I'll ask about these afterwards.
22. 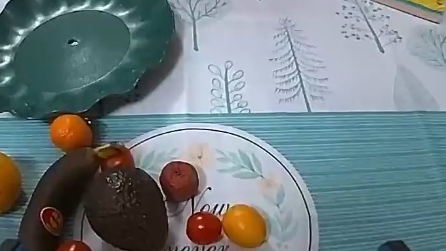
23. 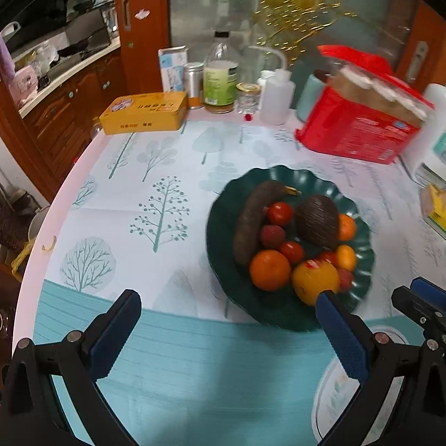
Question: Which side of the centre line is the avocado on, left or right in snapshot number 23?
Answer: right

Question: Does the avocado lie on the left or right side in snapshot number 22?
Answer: left

